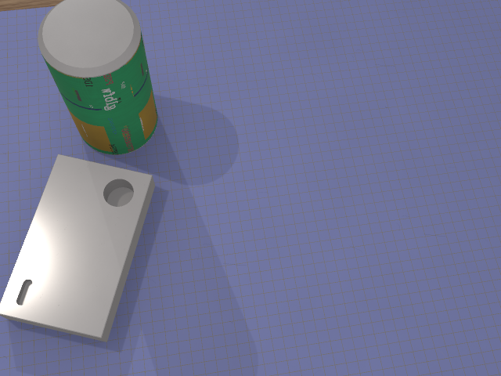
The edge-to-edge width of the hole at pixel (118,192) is 0.9 in.
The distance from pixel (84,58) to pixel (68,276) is 6.1 in.
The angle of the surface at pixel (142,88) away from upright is 0 degrees.
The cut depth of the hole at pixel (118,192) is 0.7 in.
